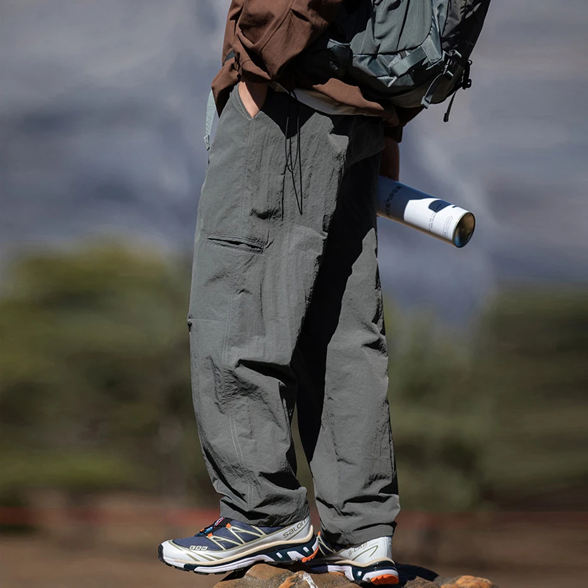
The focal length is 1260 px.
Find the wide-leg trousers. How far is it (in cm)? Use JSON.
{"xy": [293, 320], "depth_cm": 241.6}
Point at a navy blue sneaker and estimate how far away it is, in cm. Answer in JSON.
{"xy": [239, 546], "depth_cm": 241.2}
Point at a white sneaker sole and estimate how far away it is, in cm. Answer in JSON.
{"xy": [250, 559], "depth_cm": 244.4}
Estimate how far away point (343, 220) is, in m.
2.578
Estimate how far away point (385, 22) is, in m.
2.339
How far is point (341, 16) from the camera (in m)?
2.326
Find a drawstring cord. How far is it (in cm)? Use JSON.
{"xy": [298, 152], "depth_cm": 239.4}
